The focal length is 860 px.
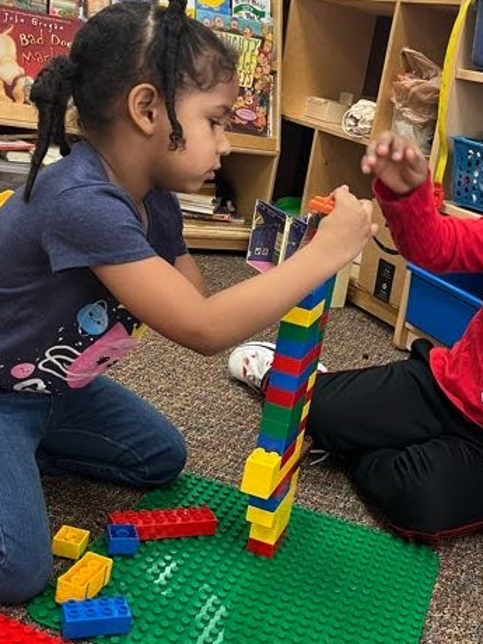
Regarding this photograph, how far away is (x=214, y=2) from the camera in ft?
8.71

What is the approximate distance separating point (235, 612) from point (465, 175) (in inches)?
49.6

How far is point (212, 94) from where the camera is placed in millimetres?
1021

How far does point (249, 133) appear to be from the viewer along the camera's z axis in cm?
270

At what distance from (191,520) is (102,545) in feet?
0.40

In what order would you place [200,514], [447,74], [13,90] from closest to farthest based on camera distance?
[200,514] < [447,74] < [13,90]

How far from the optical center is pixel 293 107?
2.87 metres

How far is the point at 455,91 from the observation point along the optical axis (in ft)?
6.56

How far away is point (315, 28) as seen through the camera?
2865mm

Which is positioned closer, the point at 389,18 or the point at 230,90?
the point at 230,90

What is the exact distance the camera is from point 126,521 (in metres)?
1.19

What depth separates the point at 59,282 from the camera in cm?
108

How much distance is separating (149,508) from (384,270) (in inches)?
46.6

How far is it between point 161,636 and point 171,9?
727mm

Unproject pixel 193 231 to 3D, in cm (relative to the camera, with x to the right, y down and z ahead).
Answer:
(-14, -28, 263)

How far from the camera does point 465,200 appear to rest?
201 cm

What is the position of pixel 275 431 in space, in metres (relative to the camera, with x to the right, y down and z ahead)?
(0.04, 0.14, 1.12)

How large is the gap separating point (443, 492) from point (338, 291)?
1.15 m

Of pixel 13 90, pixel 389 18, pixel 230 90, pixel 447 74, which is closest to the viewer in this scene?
pixel 230 90

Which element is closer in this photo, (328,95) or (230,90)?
(230,90)

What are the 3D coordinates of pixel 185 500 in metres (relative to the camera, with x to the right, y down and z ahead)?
(-0.08, 0.27, 1.32)

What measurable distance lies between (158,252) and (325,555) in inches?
19.2

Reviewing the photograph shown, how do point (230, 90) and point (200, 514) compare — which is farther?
point (200, 514)
